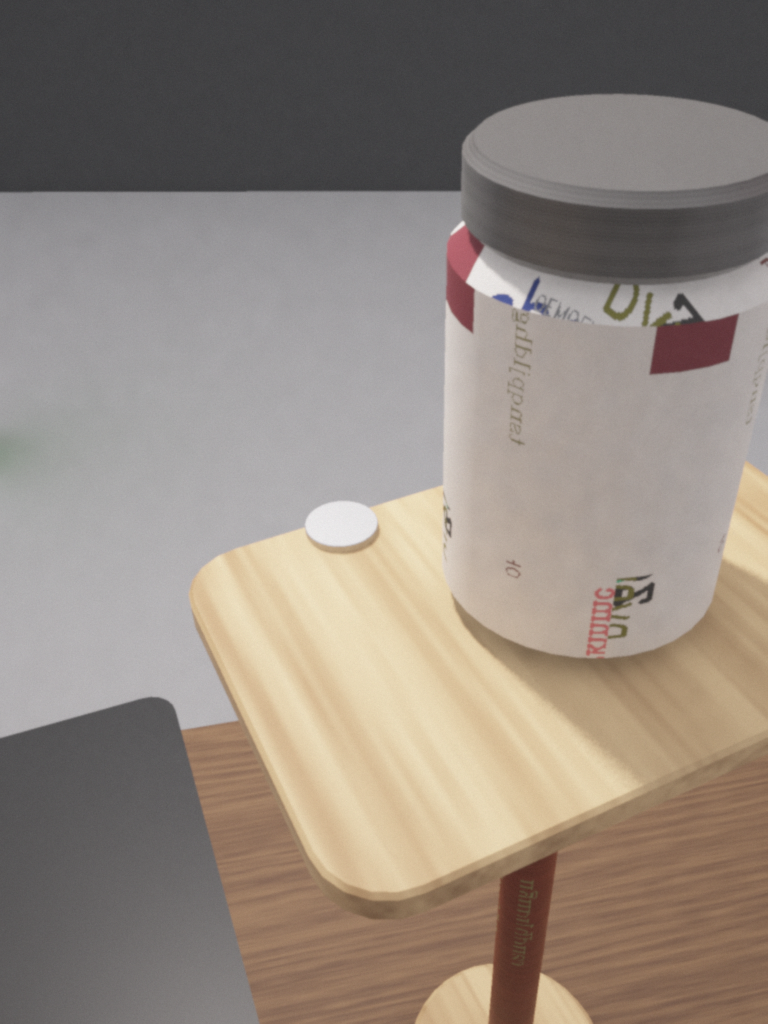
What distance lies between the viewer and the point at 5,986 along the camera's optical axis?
15.59 inches

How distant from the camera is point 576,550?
0.185 metres

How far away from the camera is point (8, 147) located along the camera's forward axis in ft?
11.162

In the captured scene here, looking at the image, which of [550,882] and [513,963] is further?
[513,963]

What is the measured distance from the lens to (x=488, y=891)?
0.424m

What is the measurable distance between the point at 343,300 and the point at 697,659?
261.6 centimetres

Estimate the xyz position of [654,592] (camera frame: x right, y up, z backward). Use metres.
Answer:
(0.053, -0.016, -0.192)

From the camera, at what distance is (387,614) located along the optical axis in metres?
0.222

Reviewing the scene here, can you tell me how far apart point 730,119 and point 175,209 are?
3.379 m

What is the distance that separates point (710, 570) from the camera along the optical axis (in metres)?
0.200

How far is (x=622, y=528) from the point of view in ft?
0.593

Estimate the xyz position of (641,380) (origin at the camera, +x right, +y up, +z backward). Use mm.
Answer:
(42, 22, -162)

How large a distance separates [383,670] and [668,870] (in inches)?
11.09

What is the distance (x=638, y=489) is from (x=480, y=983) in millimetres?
281

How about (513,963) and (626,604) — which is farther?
(513,963)

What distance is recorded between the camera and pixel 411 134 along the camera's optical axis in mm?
3292

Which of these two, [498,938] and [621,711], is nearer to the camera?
[621,711]
